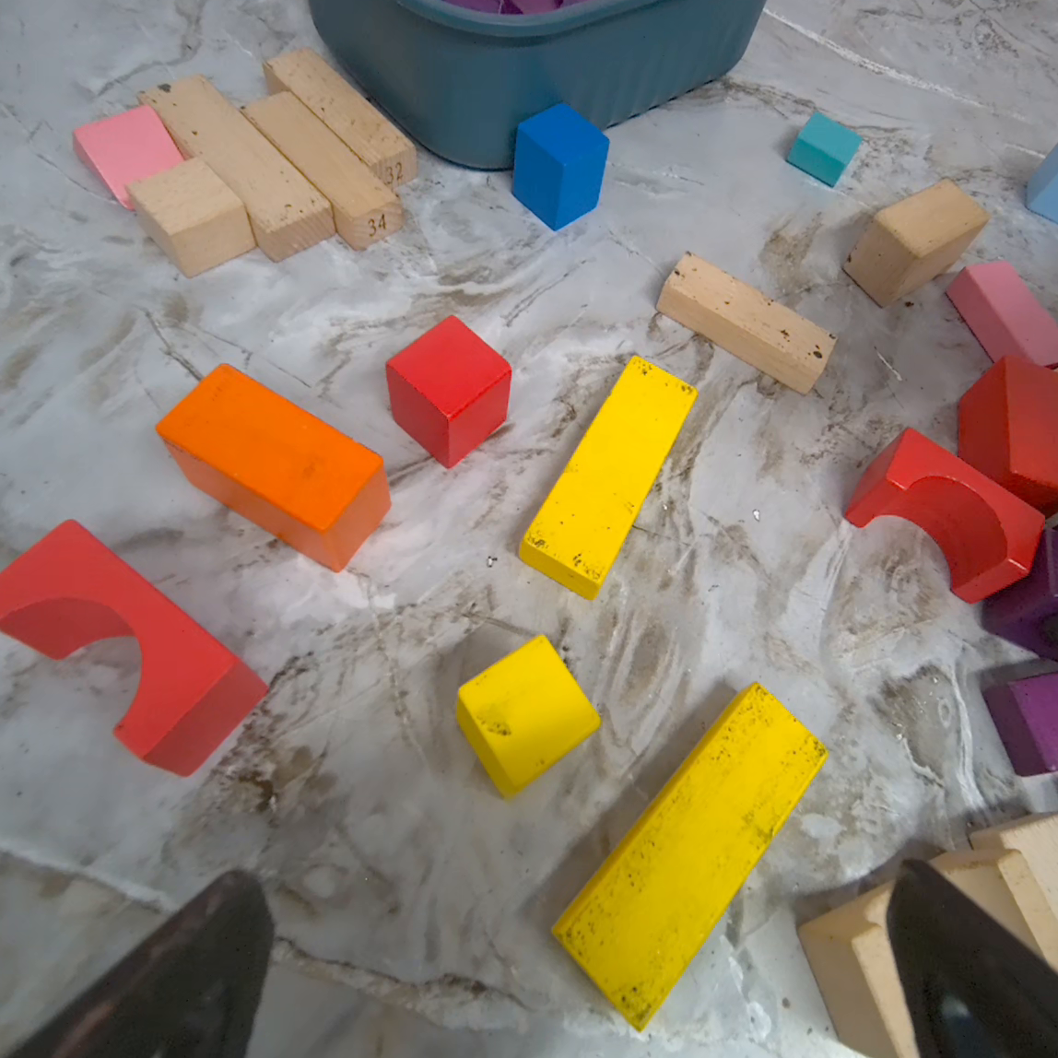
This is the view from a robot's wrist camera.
Longest visible extent of the long yellow bar at (641, 918)?
[a] 9cm
[b] 5cm
[c] 2cm
[d] 3cm
-> a
Depth to the cube at (445, 376), please.
[a] 20cm
[b] 30cm
-> a
